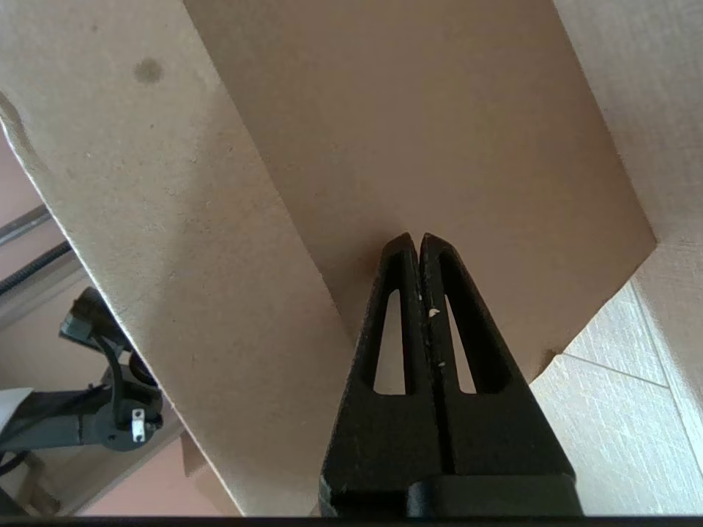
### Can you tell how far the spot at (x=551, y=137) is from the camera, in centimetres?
Roughly 14.9 centimetres

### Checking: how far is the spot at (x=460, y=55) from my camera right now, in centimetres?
Roughly 13.7 centimetres

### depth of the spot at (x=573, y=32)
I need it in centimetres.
Roughly 14.5 centimetres

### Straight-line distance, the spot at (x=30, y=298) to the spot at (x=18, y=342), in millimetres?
Roughly 119 millimetres

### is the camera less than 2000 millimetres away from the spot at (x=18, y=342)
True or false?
True

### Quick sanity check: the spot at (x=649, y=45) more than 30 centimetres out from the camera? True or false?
False

